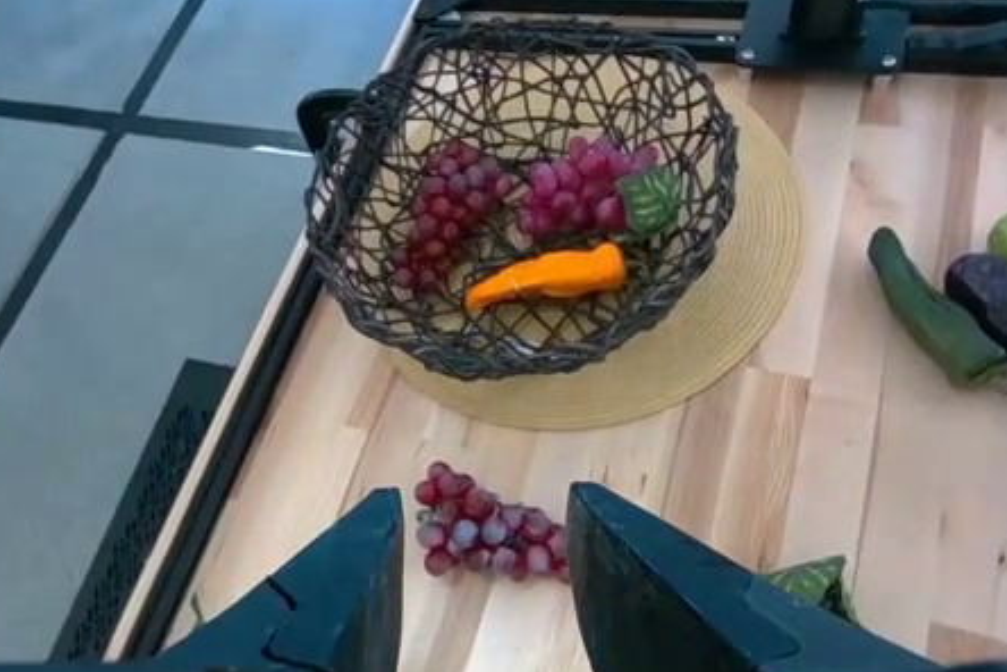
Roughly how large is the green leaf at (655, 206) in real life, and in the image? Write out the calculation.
Physical span ≈ 4.7 cm
Edges: (645, 172), (663, 231)
Span in pixels = √((663 - 645)² + (231 - 172)²) = 62 px
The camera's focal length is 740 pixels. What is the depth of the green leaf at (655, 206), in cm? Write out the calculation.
Depth = focal length × physical span / span in pixels = 740 × 4.7 / 62 = 56.1 cm
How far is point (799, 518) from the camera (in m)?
0.484
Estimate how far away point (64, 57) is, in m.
2.365
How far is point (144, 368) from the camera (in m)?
1.749
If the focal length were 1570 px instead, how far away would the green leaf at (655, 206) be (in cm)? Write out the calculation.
Depth = focal length × physical span / span in pixels = 1570 × 4.7 / 62 = 119.0 cm
